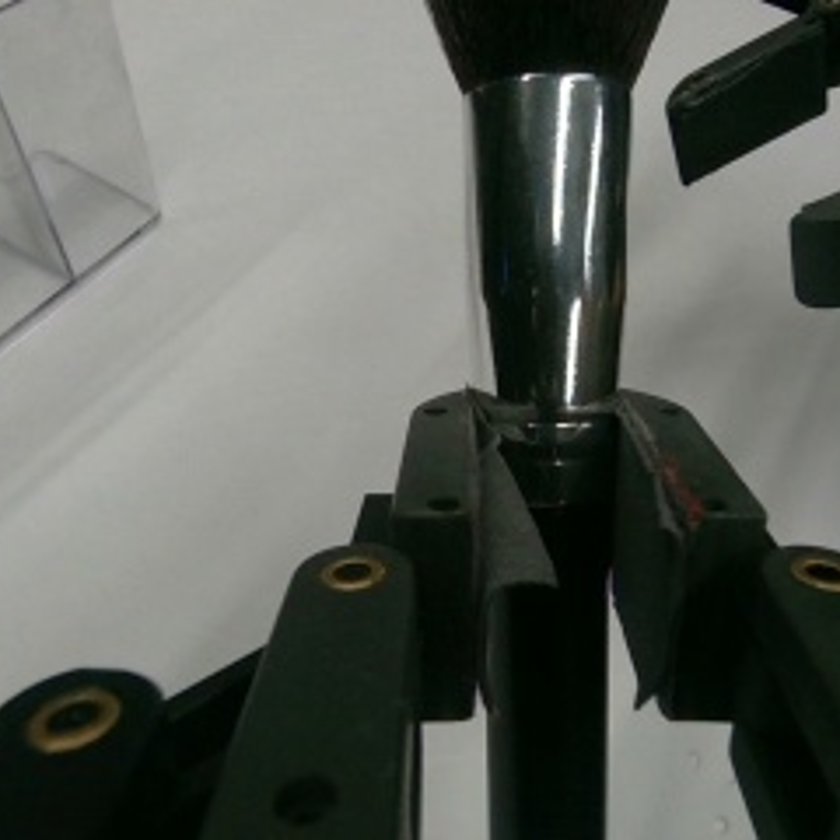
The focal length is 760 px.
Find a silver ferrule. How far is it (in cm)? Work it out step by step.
Location: (547, 120)
Edge pixels: (547, 75), (547, 411)
Apparent size = 411 - 75 = 336 px
Actual size ≈ 3.6 cm
Distance = focal length · actual size / apparent size = 760 · 3.6 / 336 = 8.1 cm
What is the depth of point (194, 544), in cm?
20.3
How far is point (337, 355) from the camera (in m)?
0.245
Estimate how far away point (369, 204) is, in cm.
28.7
